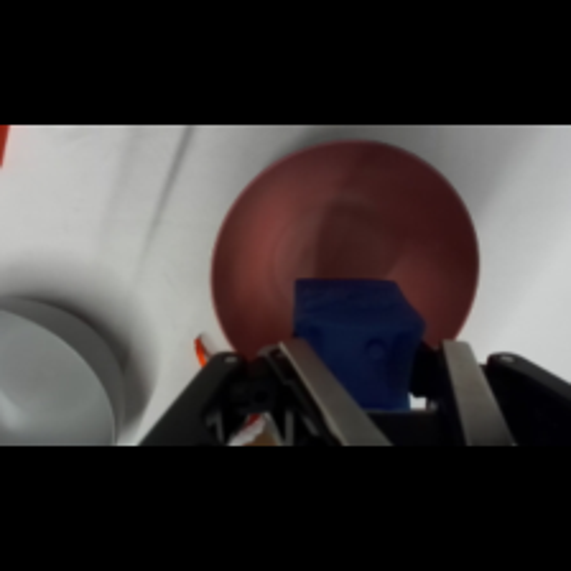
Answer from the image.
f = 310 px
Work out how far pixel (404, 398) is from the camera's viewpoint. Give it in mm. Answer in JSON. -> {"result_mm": 129}
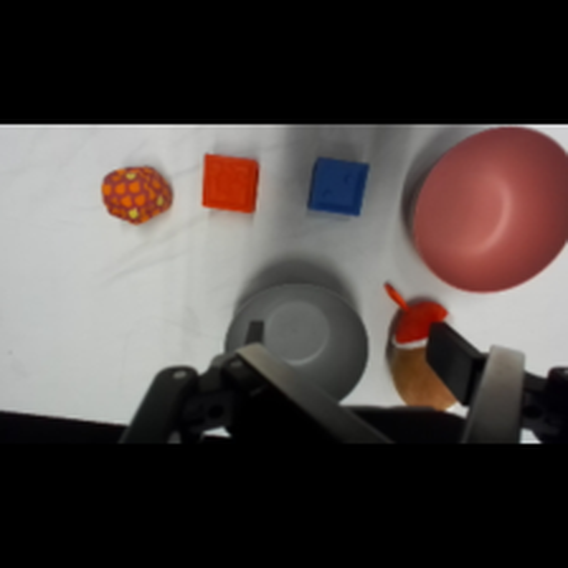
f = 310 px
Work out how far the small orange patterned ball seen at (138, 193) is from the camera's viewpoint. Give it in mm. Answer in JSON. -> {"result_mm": 334}
